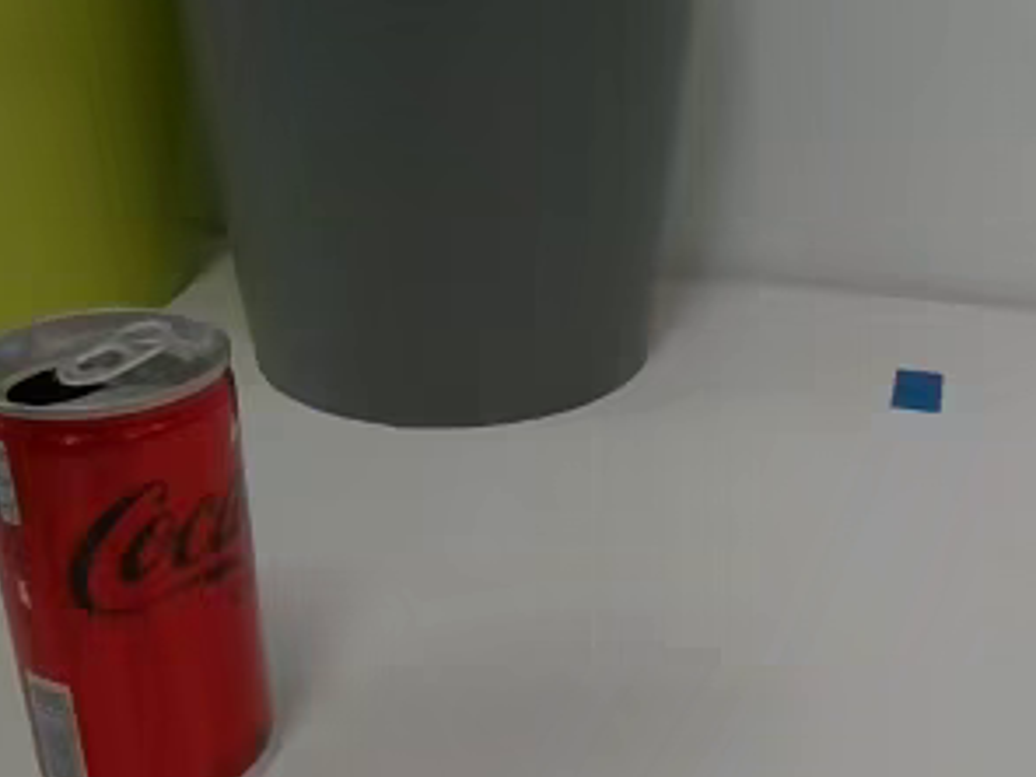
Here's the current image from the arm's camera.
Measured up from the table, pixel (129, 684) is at 1.6 inches.
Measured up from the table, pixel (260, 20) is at 5.5 inches.
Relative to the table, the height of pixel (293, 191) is 3.3 inches.
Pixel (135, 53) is 4.3 inches above the table.
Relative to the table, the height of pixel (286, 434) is 0.0 inches.
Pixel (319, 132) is 4.2 inches above the table.
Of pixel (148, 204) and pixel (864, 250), pixel (148, 204) is higher.
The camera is 8.6 inches above the table.
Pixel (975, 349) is 0.0 inches above the table.
